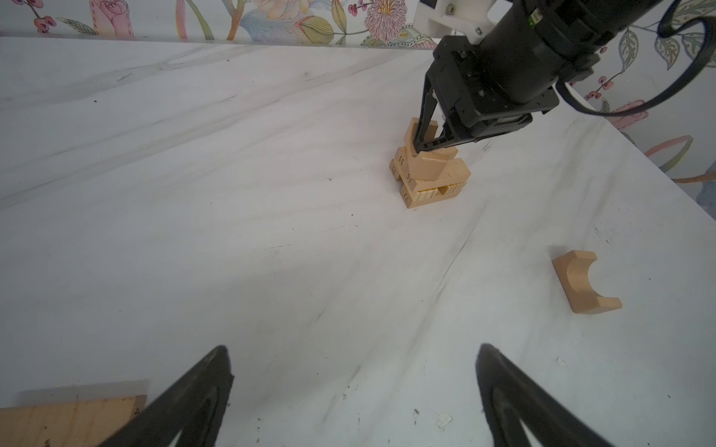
[request] The point at x=540, y=218 is less than 0.2 m from camera, true? (Y/N)
[reply] N
[request] Compute the norm of the vector from the point at x=152, y=133 to the point at x=645, y=214. Roughly is fine.
[reply] 0.70 m
[request] The point at x=645, y=214 vs the point at x=152, y=133, which is nearer the lens?
[reply] The point at x=152, y=133
[request] What's the range from the camera to the point at x=334, y=171? Roughly is fine.
[reply] 0.31 m
[request] From the camera, how far is the point at x=435, y=253? Roughly is fine.
[reply] 0.28 m
[request] Is it the point at x=56, y=300 or the point at x=620, y=237 that's farther from the camera?
[reply] The point at x=620, y=237
